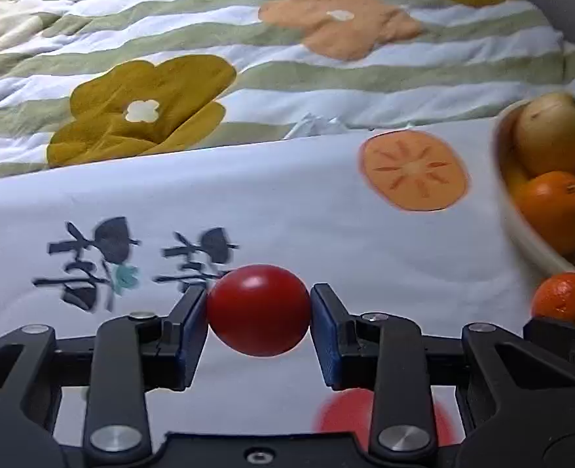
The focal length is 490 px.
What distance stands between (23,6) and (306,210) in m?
0.880

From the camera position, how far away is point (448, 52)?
78.4cm

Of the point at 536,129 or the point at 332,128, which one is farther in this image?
the point at 332,128

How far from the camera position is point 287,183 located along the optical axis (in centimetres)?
34.1

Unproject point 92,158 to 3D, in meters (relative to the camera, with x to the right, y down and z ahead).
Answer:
(-0.260, -0.098, 0.611)

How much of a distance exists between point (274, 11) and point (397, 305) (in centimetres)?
70.1

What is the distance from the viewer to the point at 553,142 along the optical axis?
311mm

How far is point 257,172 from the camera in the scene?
0.346 metres

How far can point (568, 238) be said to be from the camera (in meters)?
0.279

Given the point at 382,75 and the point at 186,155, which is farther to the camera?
the point at 382,75

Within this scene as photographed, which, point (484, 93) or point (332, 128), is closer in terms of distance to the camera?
point (332, 128)

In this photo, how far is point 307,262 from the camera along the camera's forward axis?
302mm

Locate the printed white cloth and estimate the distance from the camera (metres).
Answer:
(302, 205), 0.329 metres

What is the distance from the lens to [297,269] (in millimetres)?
299

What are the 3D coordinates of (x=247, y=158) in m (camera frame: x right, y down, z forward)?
(-0.029, -0.055, 0.353)

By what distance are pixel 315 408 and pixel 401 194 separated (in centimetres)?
16.4

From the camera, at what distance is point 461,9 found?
34.63 inches

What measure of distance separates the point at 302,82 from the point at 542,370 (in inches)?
25.95
